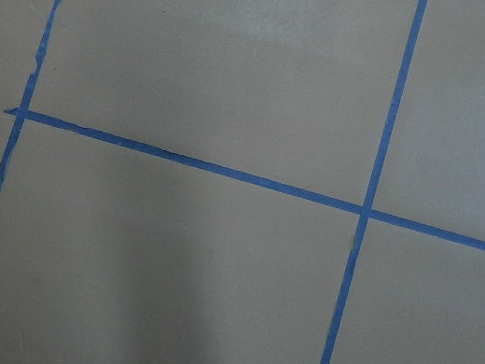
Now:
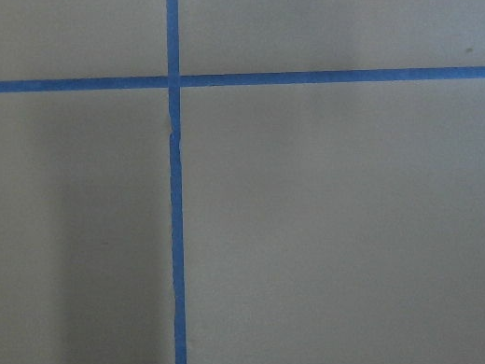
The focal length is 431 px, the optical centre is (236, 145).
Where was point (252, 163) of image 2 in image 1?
[403, 289]
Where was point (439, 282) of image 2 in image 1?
out of view
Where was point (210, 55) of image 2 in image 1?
[396, 200]
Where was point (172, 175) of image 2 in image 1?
[342, 279]
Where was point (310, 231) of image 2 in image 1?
[430, 352]
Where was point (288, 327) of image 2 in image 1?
out of view
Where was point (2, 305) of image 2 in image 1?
[185, 340]
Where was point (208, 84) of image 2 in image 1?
[388, 221]
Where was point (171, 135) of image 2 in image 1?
[350, 250]
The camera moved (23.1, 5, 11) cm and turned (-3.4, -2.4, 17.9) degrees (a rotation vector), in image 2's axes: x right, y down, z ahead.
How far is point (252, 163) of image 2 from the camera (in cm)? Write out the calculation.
Same point in image 1: (403, 289)
Lens distortion: small
Corrected for the turn = (403, 289) rotated by (3.4, 2.4, -17.9) degrees = (454, 203)
Shift in x = 454 - 252 = 202 px
Pixels from centre = 454 - 236 = 218 px
Depth = (focal length * move right - pixels from centre * move ahead) / shift = (431 * 23.1 - 218 * 11) / 202 = (9956.1 - 2398) / 202 = 7558.1 / 202 = 37.4 cm
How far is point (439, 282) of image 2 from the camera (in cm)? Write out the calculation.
Same point in image 1: out of view, so can't triangulate
Estimated depth ~ 37.4 cm
